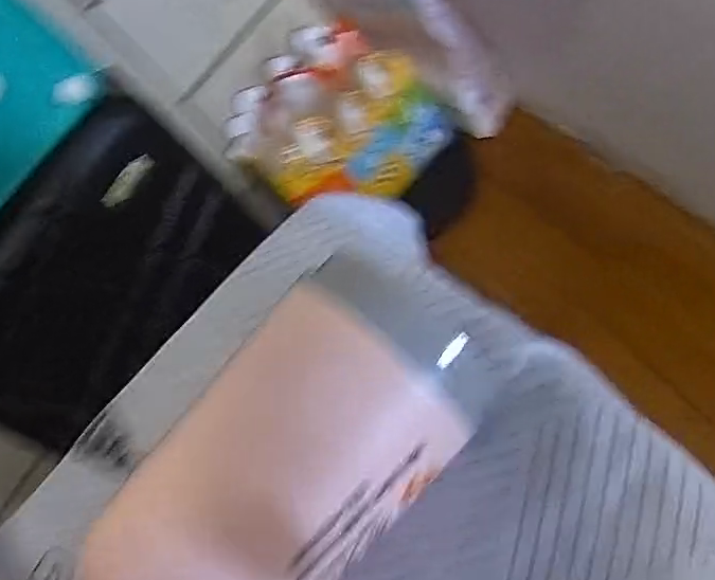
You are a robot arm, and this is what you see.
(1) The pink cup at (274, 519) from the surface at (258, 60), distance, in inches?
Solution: 37.4 inches
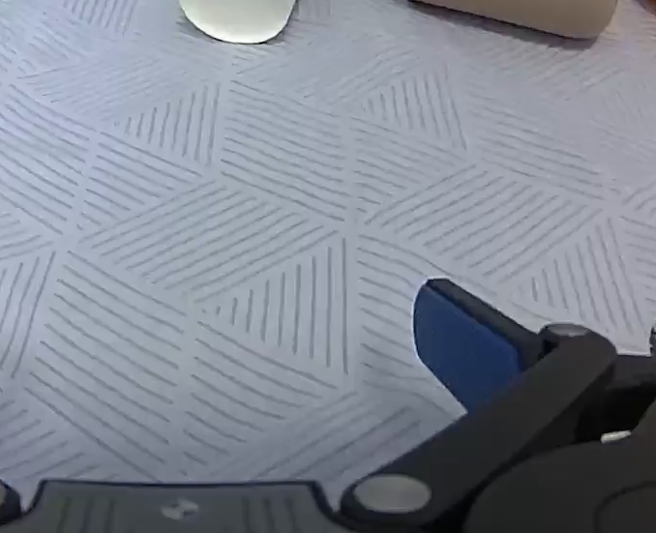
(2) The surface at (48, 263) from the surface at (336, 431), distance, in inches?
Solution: 4.5 inches
